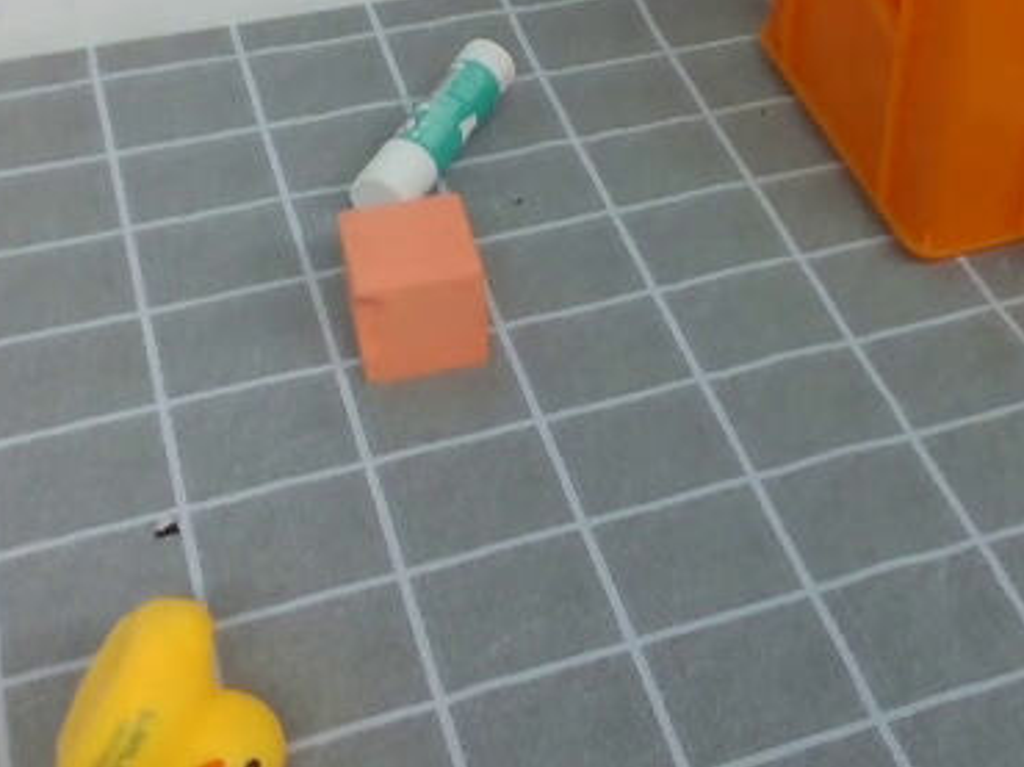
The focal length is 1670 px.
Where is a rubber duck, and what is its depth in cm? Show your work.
Pixel: (156, 732)
Opposite edges: (79, 691), (280, 731)
Span in the image = √((280 − 79)² + (731 − 691)²) = 205 px
Physical span ≈ 4.4 cm
Distance from the camera = focal length × physical span / span in the image = 1670 × 4.4 / 205 = 35.8 cm
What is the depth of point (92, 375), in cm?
48.3
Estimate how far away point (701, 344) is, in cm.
50.4
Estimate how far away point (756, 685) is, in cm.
41.5
